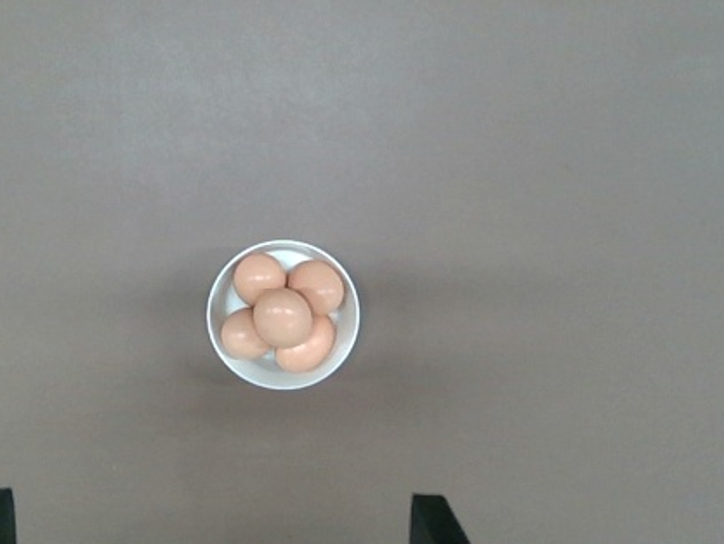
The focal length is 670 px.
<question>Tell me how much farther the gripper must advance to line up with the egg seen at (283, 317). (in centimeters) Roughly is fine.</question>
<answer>35 centimeters</answer>
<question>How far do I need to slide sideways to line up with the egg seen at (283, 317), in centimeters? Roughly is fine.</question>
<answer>3 centimeters right</answer>
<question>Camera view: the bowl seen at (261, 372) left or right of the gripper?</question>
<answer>right</answer>
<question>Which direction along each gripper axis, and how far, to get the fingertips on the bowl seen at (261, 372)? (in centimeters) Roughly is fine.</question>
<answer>1 centimeter right, then 7 centimeters down, then 37 centimeters forward</answer>
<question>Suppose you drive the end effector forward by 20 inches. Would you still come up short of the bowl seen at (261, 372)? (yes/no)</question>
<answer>no</answer>
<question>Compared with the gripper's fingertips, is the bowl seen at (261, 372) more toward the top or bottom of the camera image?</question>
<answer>top</answer>
